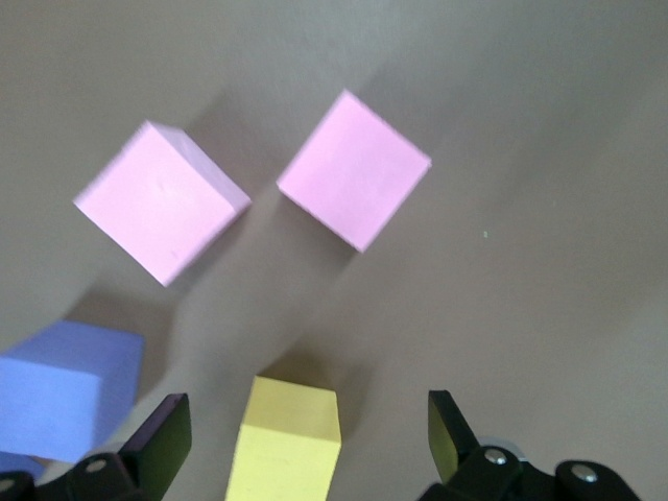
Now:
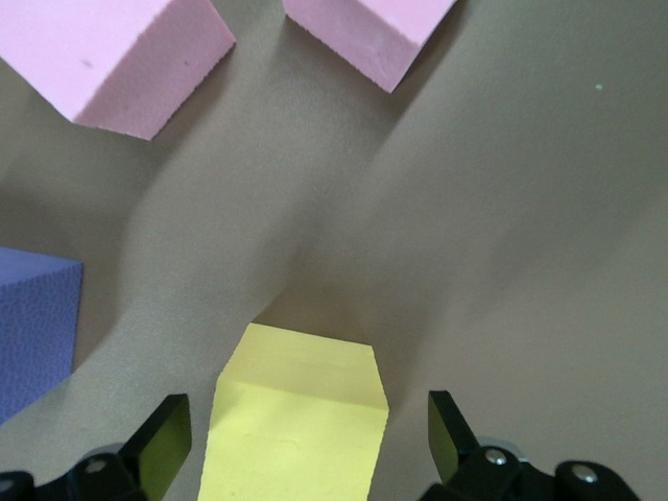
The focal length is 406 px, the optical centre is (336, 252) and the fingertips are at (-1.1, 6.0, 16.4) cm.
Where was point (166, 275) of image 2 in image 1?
[200, 345]
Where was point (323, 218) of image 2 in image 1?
[305, 310]
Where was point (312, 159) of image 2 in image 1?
[299, 274]
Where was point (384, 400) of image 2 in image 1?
[339, 435]
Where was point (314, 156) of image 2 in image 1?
[301, 272]
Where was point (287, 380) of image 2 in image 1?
[282, 424]
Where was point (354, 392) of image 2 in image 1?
[321, 430]
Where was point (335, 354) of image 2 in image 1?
[311, 401]
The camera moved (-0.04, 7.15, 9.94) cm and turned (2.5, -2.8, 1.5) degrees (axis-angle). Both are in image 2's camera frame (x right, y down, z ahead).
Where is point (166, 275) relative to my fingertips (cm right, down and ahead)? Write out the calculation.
Match in image 1: (200, 345)
Lens distortion: small
Corrected for the turn = (200, 345) rotated by (-2.5, 2.8, -1.5) degrees = (223, 366)
Parallax in y = 366 - 275 = 91 px
Pixels from centre = 366 - 252 = 114 px
Depth = (focal length × move down - pixels from centre × move ahead) / parallax = (406 × 7.15 - 114 × 9.94) / 91 = (2902.9 - 1133.16) / 91 = 1769.74 / 91 = 19.4 cm
Right of the camera = (x - centre x) × depth / focal length = (166 - 336) × 19.4 / 406 = -8.1 cm
Down from the camera = (y - centre y) × depth / focal length = (275 - 252) × 19.4 / 406 = 1.1 cm
Offset = (right, down, depth) - fingertips = (-8.1, 1.1, 19.4) - (-1.1, 6.0, 16.4) = (-7.0, -4.9, 3.0) cm
Would closing now pinch that exact spot? no
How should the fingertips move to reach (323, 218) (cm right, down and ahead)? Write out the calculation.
Match in image 1: (305, 310)
Lens distortion: small
Corrected for the turn = (305, 310) rotated by (-2.5, 2.8, -1.5) degrees = (327, 329)
Parallax in y = 329 - 218 = 111 px
Pixels from centre = 329 - 252 = 77 px
Depth = (focal length × move down - pixels from centre × move ahead) / parallax = (406 × 7.15 - 77 × 9.94) / 111 = (2902.9 - 765.38) / 111 = 2137.52 / 111 = 19.3 cm
Right of the camera = (x - centre x) × depth / focal length = (323 - 336) × 19.3 / 406 = -0.6 cm
Down from the camera = (y - centre y) × depth / focal length = (218 - 252) × 19.3 / 406 = -1.6 cm
Offset = (right, down, depth) - fingertips = (-0.6, -1.6, 19.3) - (-1.1, 6.0, 16.4) = (0.5, -7.6, 2.9) cm
Would closing now pinch that exact spot? no
